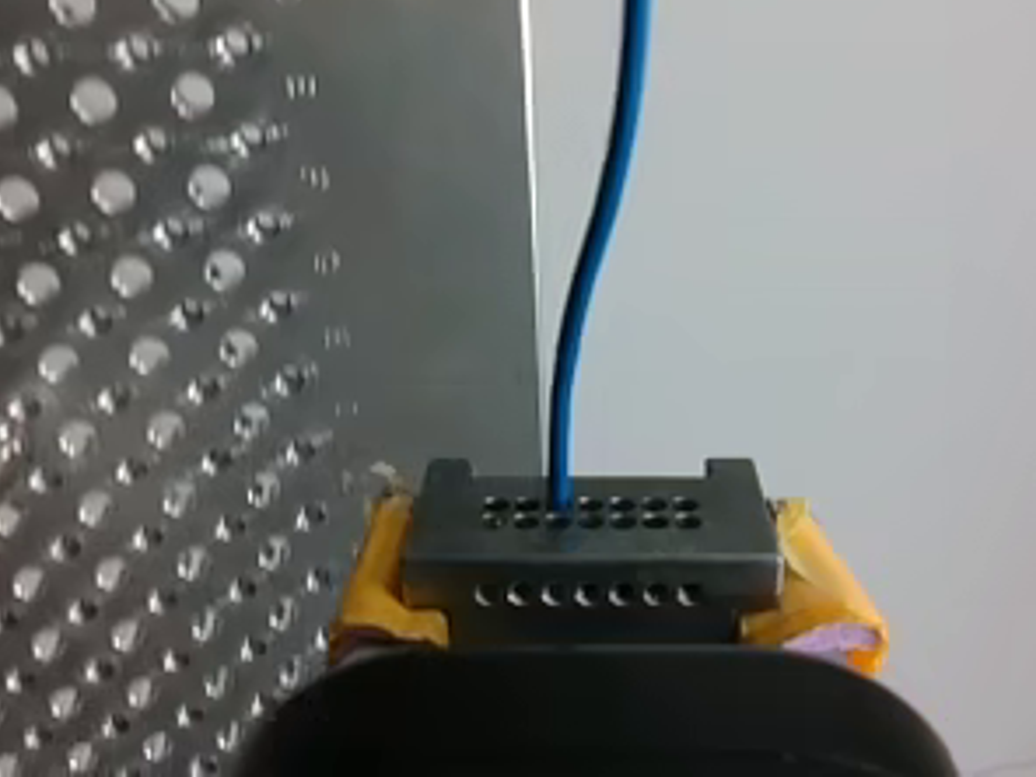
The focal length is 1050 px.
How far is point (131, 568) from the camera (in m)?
0.27
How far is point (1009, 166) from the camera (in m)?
1.00
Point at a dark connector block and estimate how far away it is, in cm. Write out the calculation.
Location: (635, 568)
Edge pixels: (404, 553), (778, 553)
Span in pixels = 778 - 404 = 374 px
True span ≈ 4.0 cm
Depth = focal length * true span / span in pixels = 1050 * 4.0 / 374 = 11.2 cm
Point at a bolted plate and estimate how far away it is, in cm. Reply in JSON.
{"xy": [176, 152], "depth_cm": 23.1}
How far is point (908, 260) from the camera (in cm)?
102.5
